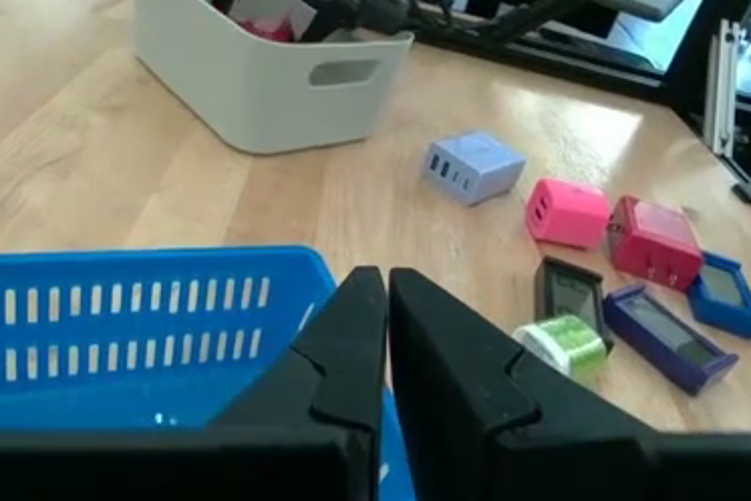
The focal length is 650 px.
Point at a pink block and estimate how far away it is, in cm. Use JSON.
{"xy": [566, 210], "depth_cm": 40.8}
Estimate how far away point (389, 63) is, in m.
0.456
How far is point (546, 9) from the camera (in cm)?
72.3
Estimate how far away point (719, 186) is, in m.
0.576
